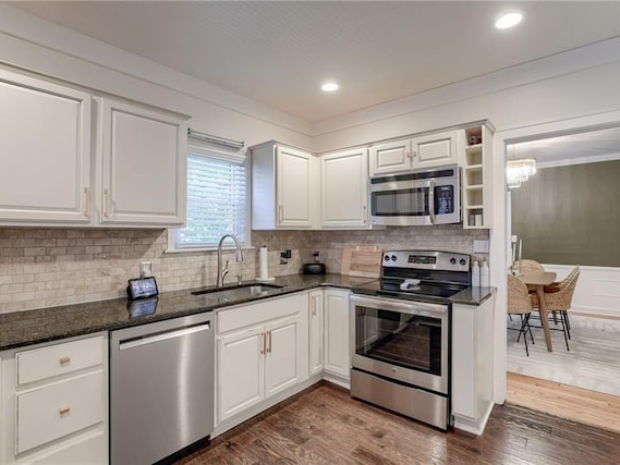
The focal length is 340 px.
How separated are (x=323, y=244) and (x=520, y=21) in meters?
2.63

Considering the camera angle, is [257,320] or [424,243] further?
[424,243]

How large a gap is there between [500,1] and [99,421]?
311 cm

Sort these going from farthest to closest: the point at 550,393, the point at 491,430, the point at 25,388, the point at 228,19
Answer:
the point at 550,393 > the point at 491,430 > the point at 228,19 > the point at 25,388

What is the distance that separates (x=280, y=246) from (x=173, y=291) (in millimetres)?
1283

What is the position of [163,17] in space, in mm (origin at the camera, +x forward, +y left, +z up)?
(2032, 886, 1300)

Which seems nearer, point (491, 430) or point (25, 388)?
point (25, 388)

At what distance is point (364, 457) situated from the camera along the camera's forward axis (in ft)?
6.96

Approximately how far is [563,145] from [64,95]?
19.5 feet

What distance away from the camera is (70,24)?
2.08 m

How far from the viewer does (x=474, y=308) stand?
7.60 ft

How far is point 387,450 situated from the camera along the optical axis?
2.20 metres

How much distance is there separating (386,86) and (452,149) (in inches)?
32.9

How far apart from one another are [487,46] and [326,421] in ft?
9.60

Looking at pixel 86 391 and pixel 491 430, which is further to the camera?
pixel 491 430

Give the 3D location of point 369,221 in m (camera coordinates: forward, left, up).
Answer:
(3.23, -0.56, 0.10)

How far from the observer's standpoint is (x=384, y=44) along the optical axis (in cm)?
235

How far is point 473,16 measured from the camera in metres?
2.06

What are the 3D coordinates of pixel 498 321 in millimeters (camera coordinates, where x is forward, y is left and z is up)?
(2807, -1529, -726)

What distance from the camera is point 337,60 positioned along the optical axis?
8.42ft

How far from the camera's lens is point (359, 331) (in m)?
2.87

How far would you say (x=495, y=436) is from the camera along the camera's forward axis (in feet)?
7.73

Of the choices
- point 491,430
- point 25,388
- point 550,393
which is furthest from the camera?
point 550,393
